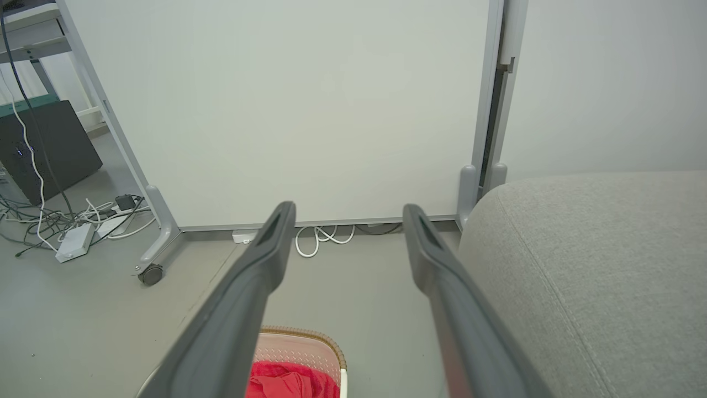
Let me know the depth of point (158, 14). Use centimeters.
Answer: approximately 58.9 centimeters
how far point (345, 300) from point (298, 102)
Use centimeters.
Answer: approximately 51.6 centimeters
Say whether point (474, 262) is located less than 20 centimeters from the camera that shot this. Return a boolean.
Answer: false
